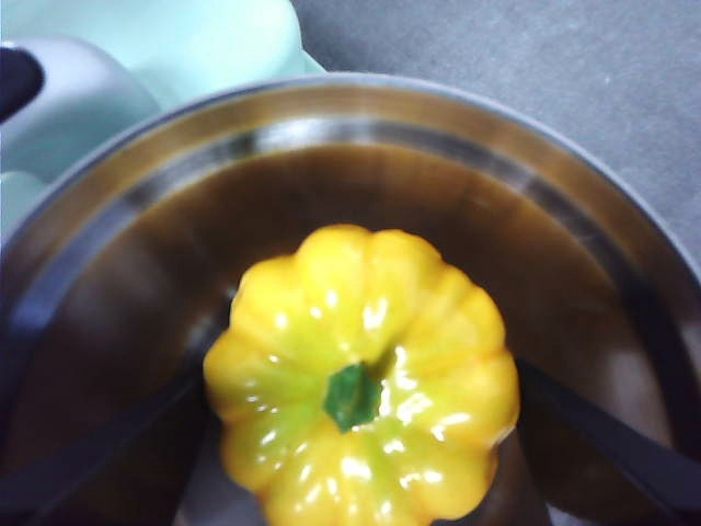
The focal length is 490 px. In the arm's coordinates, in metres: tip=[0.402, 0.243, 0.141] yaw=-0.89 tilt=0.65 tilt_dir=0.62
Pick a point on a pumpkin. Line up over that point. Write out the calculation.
Pumpkin: pixel (360, 372)
Where the gripper would land: (363, 380)
Error right in the image ≈ -0.002 m
Error up in the image ≈ 0.000 m
Image right, in the arm's axes = (cos(yaw), sin(yaw)) = (cos(-0.89), sin(-0.89)) = (0.629, -0.777)
Image up, in the arm's axes = (-sin(yaw), cos(yaw)) = (0.777, 0.629)
Move = error right * image right + error up * image up = -0.002 * (0.629, -0.777) + 0.000 * (0.777, 0.629) = (-0.001, 0.002) m
Goal = tip + move = (0.402, 0.243) + (-0.001, 0.002) = (0.401, 0.245) m
Length of the move = sqrt((-0.001)^2 + 0.002^2) = 0.002 m
Lined up before moving (within 0.02 m)? 0.002 < 0.02, so yes
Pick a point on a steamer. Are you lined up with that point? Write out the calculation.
Steamer: pixel (130, 264)
Where the gripper would land: (363, 380)
Error right in the image ≈ -0.054 m
Error up in the image ≈ 0.024 m
Image right, in the arm's axes = (cos(yaw), sin(yaw)) = (cos(-0.89), sin(-0.89)) = (0.629, -0.777)
Image up, in the arm's axes = (-sin(yaw), cos(yaw)) = (0.777, 0.629)
Move = error right * image right + error up * image up = -0.054 * (0.629, -0.777) + 0.024 * (0.777, 0.629) = (-0.015, 0.057) m
Goal = tip + move = (0.402, 0.243) + (-0.015, 0.057) = (0.387, 0.300) m
Length of the move = sqrt((-0.015)^2 + 0.057^2) = 0.059 m
Lined up (within 0.02 m)? 0.059 >= 0.02, so no
